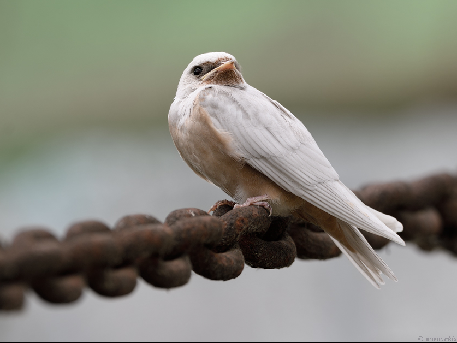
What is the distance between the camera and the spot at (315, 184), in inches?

12 inches

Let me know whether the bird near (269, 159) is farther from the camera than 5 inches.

Yes

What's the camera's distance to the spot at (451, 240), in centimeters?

38 centimeters

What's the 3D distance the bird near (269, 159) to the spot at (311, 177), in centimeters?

2 centimeters

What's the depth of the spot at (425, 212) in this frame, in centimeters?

35 centimeters

